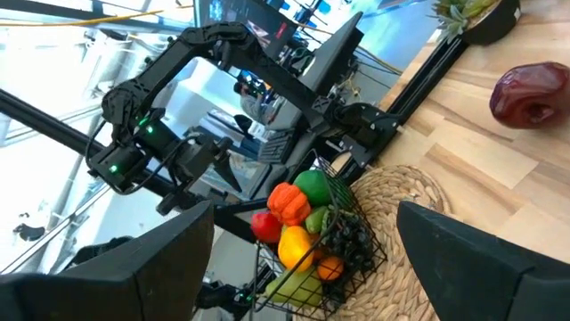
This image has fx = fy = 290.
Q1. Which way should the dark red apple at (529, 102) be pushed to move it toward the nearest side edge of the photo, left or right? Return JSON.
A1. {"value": "right"}

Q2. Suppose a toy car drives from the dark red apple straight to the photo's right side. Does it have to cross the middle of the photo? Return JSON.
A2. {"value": "no"}

